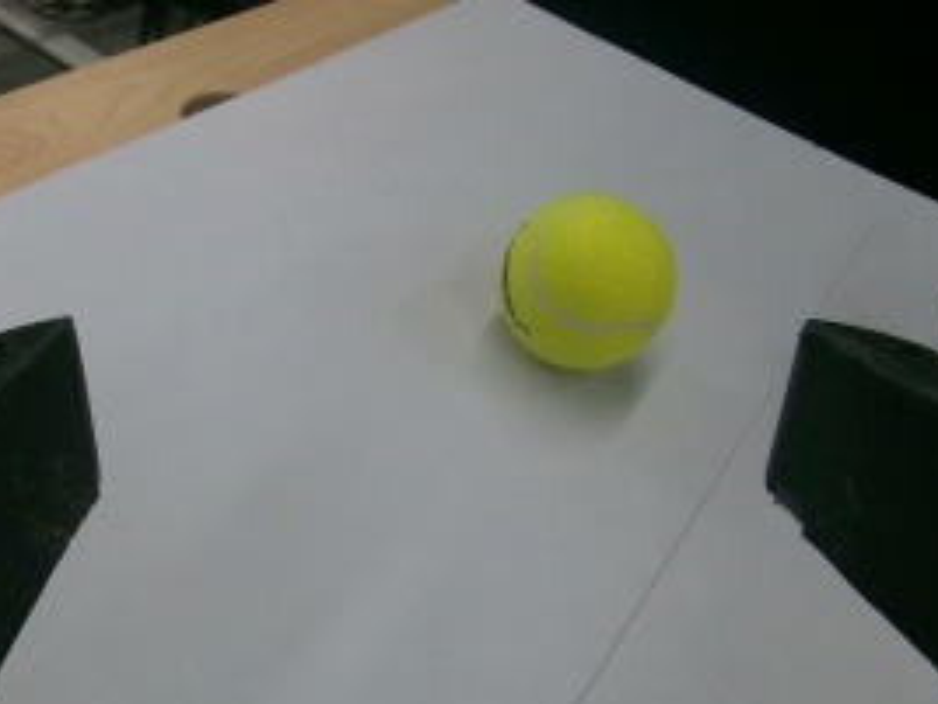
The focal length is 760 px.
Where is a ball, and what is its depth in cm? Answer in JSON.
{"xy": [589, 278], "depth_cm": 26.7}
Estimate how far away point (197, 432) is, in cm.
26.3
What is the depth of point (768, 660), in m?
0.243
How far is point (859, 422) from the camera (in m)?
0.080
